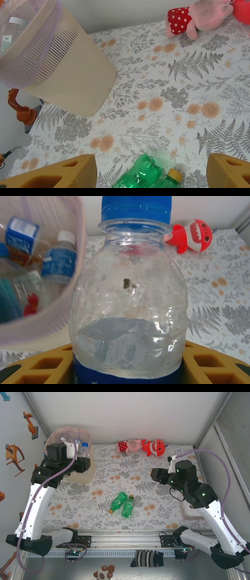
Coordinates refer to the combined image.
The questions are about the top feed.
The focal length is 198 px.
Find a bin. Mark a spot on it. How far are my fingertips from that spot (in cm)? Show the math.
Where the fingertips would meet: pixel (151, 163), depth ≈ 9.4 cm
Bin: pixel (55, 67), depth ≈ 45.6 cm
Ahead = object depth − fingertip depth = 45.6 − 9.4 = 36.2 cm
Right of the fingertips ≈ -22.1 cm
Down from the fingertips ≈ -9.0 cm
Distance = √(ahead² + right² + down²) = √(36.2² + (-22.1)² + (-9.0)²) = 43.4 cm
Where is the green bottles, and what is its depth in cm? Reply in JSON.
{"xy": [132, 185], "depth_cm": 39.4}
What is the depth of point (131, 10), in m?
0.750
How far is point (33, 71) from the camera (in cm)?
42.1
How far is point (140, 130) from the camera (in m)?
0.515
